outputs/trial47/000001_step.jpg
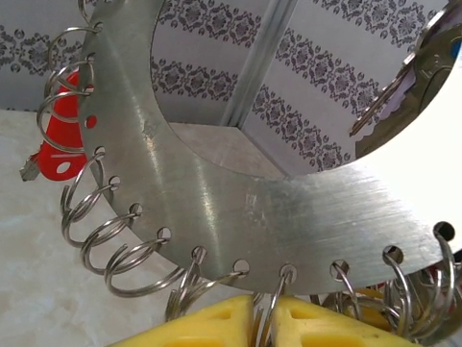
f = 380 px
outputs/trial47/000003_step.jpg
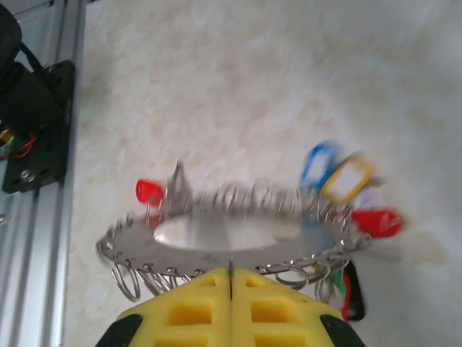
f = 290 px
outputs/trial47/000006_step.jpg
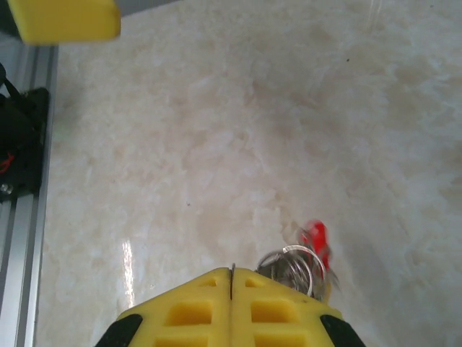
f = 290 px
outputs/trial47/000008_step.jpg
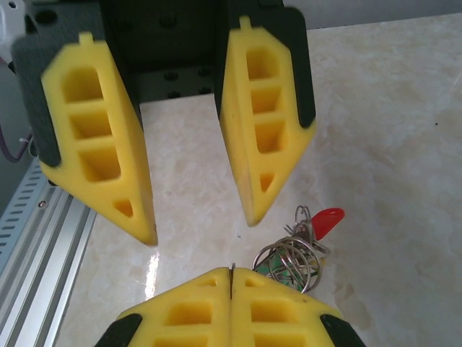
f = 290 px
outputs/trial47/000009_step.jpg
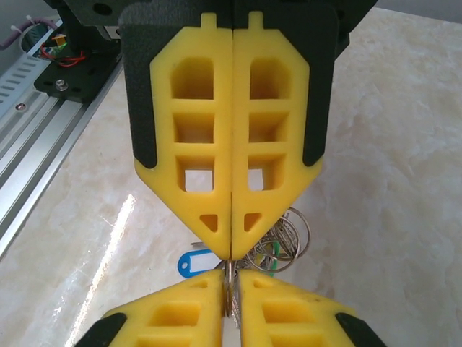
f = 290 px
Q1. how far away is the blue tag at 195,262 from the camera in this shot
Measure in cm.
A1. 24.9

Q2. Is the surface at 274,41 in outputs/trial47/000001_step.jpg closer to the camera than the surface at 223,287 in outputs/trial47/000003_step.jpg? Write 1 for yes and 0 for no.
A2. 0

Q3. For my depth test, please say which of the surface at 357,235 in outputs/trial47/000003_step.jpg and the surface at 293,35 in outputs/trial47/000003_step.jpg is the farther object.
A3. surface at 293,35 in outputs/trial47/000003_step.jpg

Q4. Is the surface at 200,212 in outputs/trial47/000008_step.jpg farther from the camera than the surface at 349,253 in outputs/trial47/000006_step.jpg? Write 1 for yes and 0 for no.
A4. 1

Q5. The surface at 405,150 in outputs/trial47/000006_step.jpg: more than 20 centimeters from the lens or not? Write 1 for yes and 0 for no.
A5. 1

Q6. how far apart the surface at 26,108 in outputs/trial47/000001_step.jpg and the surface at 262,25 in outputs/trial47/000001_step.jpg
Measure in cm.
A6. 48.3

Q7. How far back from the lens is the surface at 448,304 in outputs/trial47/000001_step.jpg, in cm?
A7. 7.5

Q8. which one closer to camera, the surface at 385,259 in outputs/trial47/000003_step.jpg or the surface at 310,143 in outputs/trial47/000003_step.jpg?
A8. surface at 385,259 in outputs/trial47/000003_step.jpg

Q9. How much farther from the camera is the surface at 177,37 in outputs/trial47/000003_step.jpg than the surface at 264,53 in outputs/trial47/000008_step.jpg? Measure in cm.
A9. 28.7

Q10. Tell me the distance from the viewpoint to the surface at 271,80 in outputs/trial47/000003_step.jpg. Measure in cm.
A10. 30.6

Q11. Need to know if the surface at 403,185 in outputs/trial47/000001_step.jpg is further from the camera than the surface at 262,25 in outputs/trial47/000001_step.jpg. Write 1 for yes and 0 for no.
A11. 0

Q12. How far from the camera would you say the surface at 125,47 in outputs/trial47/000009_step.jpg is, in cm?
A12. 6.9

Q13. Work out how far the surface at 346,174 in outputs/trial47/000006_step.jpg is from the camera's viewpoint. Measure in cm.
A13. 31.9

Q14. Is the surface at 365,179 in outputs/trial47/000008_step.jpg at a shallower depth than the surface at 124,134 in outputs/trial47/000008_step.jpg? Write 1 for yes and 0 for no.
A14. 0

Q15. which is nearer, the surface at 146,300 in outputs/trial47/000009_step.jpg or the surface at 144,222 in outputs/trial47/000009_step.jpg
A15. surface at 146,300 in outputs/trial47/000009_step.jpg

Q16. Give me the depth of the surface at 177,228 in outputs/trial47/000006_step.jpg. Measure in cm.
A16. 31.4

